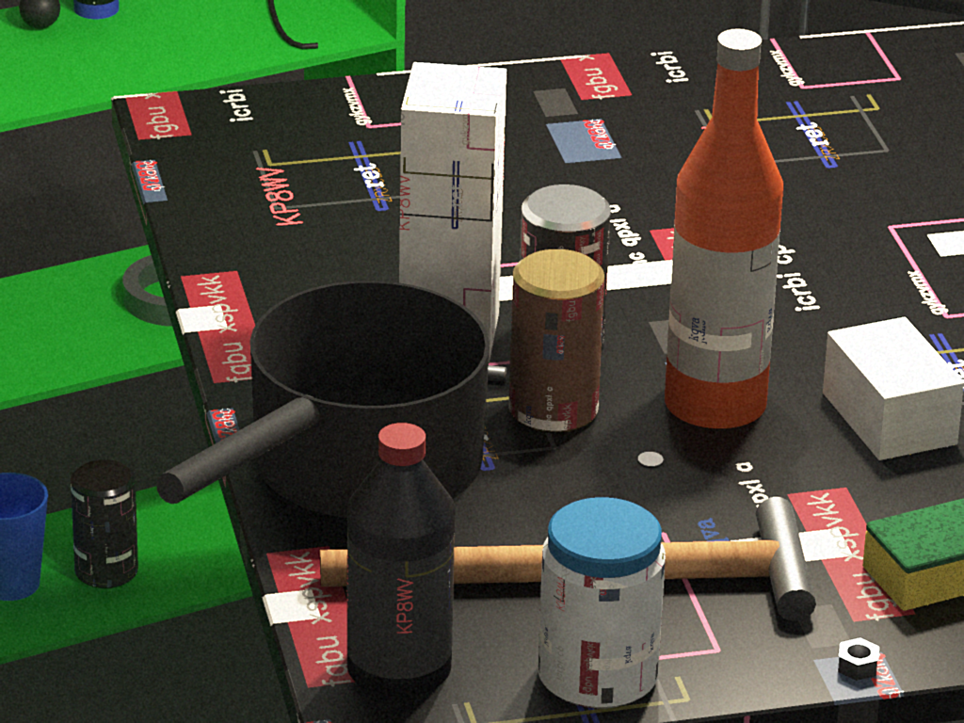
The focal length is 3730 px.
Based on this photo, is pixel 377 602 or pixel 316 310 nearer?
pixel 377 602

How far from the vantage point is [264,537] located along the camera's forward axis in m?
2.61

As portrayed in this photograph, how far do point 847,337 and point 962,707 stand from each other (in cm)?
35.8

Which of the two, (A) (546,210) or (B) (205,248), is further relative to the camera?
(B) (205,248)

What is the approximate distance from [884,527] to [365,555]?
388 millimetres

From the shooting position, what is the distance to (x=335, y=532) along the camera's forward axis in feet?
8.58

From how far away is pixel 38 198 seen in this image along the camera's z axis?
4.56m

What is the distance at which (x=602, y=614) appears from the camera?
240.4 centimetres

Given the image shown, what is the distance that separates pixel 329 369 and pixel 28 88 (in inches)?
34.01

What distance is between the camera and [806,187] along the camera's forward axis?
3041mm

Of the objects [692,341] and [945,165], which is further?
[945,165]

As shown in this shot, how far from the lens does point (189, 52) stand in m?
3.58

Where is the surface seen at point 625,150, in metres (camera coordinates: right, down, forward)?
(0.119, -0.175, 3.087)

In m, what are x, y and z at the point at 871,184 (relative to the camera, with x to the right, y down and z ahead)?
(0.318, -0.145, 3.049)

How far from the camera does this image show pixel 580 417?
8.931 feet

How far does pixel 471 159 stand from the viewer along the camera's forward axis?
8.902ft

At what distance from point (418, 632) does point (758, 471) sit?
1.203 ft

